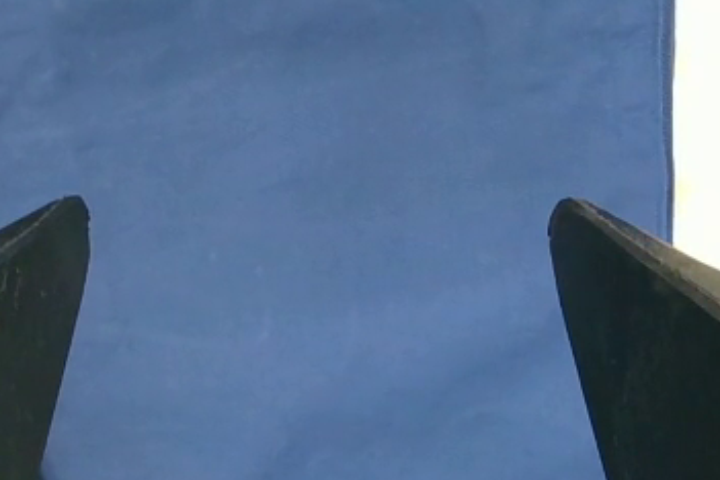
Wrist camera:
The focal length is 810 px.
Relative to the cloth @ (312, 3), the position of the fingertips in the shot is lower.
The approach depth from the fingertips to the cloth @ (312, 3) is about 0.10 meters.
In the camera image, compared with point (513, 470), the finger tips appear higher.
